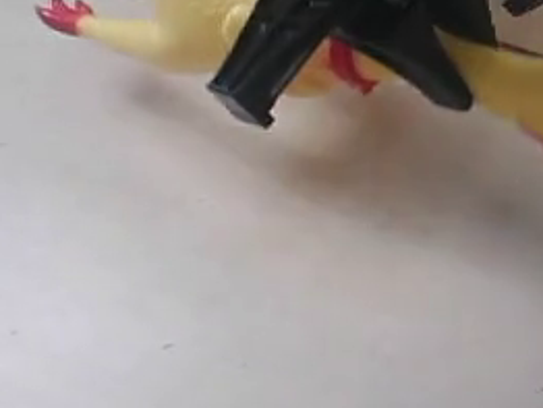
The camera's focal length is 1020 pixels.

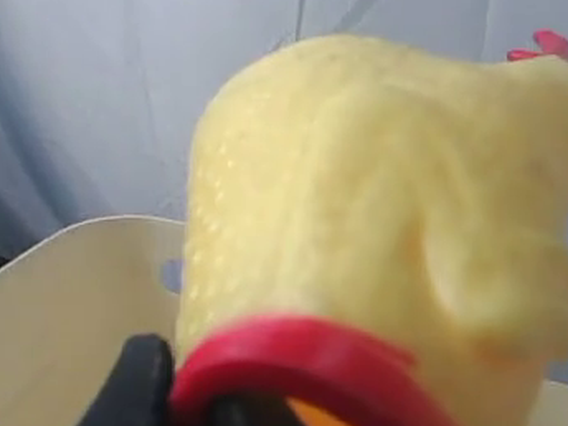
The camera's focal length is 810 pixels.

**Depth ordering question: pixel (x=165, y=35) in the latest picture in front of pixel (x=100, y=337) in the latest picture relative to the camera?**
No.

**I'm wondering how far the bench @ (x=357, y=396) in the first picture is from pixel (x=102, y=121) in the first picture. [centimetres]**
23.0 centimetres.

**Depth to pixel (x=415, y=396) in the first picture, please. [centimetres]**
44.9 centimetres.

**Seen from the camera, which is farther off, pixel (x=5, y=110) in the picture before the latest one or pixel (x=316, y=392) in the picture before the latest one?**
Pixel (x=5, y=110) in the picture before the latest one.

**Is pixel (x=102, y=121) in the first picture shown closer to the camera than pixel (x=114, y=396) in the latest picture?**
No.

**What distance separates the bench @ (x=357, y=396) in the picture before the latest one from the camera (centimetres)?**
45.4 centimetres.

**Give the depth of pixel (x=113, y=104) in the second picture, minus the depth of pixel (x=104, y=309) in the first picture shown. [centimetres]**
25.0 centimetres.

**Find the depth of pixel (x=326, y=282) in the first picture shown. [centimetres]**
49.5 centimetres.

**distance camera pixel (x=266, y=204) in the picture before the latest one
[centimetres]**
53.2 centimetres.

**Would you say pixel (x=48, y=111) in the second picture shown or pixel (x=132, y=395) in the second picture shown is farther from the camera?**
Pixel (x=48, y=111) in the second picture shown.

